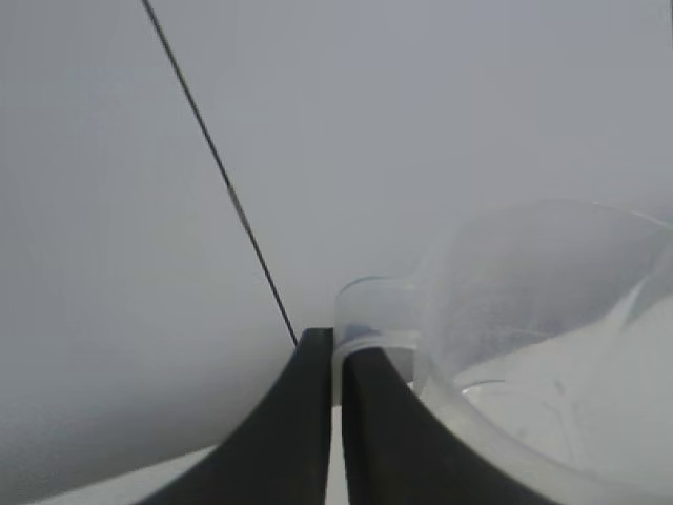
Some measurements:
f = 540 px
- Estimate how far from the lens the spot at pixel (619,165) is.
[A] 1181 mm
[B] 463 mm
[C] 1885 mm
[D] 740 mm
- [B]
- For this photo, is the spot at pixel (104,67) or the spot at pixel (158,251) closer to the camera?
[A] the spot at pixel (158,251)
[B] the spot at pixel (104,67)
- [B]
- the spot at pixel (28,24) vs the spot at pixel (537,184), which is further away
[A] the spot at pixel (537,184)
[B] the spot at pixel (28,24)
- [A]
